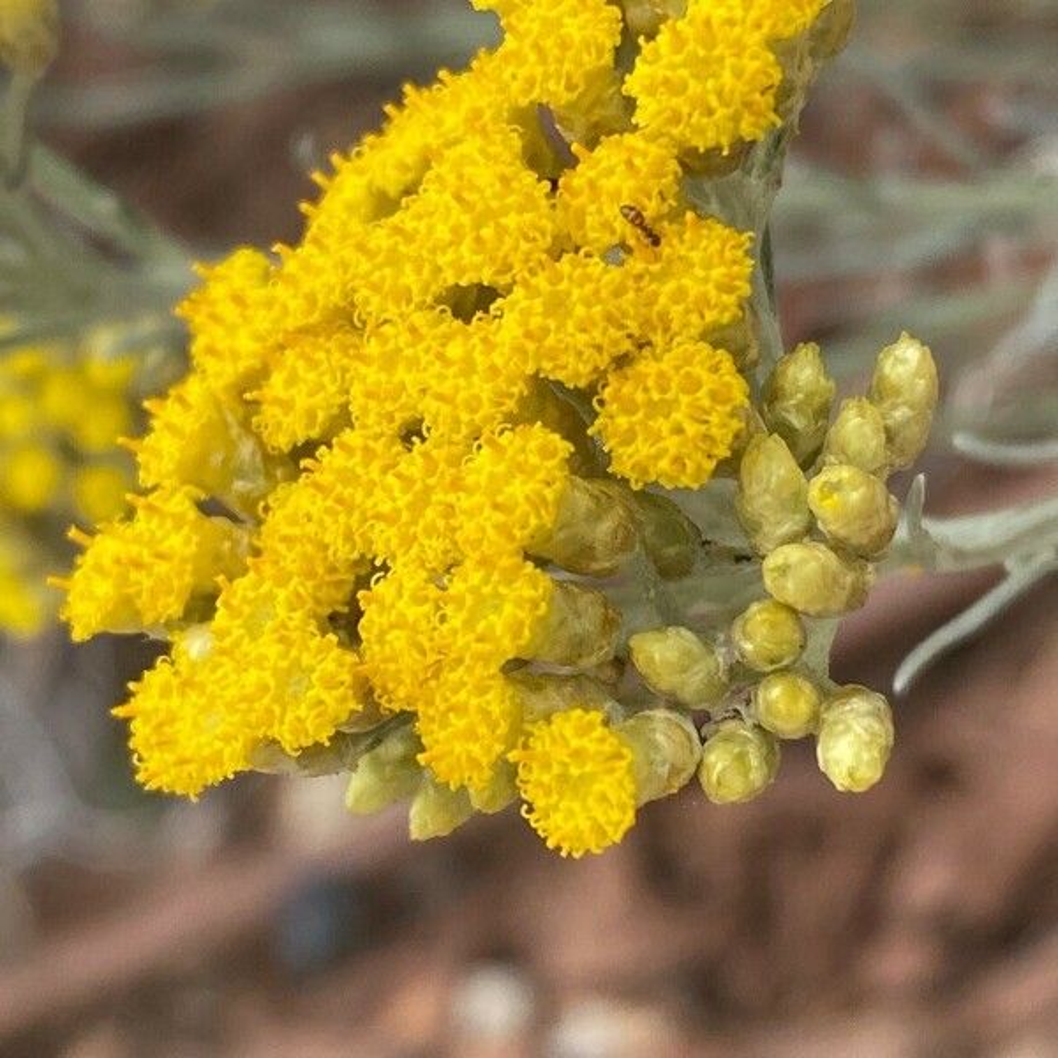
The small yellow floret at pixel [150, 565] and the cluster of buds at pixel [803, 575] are 20 millimetres apart.
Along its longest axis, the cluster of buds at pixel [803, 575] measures 14 millimetres.
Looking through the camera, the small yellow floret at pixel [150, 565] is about 77 millimetres away.
